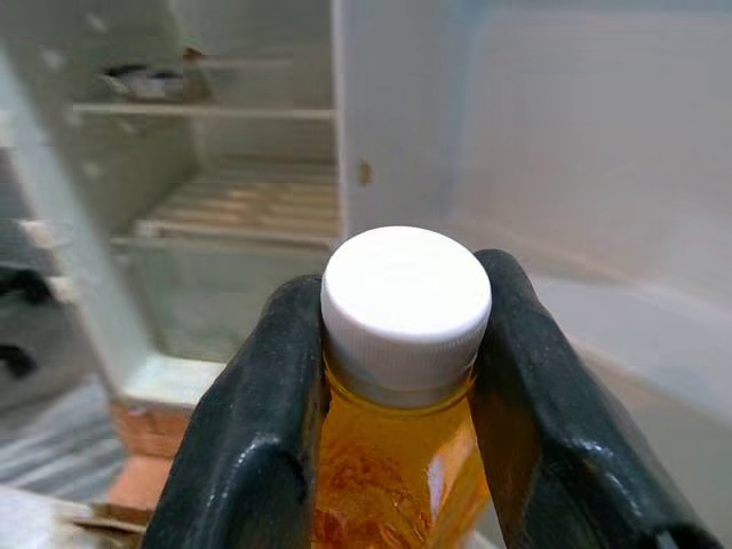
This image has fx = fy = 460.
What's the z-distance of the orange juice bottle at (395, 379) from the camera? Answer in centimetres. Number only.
7.2
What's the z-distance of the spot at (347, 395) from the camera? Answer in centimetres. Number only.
7.8
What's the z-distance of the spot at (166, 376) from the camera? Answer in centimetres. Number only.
72.6
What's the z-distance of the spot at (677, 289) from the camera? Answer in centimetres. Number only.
24.0
